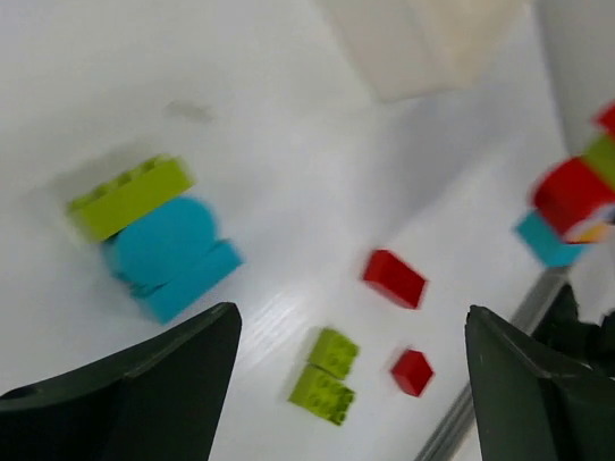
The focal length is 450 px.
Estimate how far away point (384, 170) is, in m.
0.423
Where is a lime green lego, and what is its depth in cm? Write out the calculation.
Position in the image: (121, 200)
Edges: (78, 225), (185, 167)
Apparent size = √((185 − 78)² + (225 − 167)²) = 122 px
Actual size ≈ 6.5 cm
Depth = focal length × actual size ÷ apparent size = 450 × 6.5 ÷ 122 = 24.0 cm
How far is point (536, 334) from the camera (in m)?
0.631
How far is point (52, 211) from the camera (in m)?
0.243
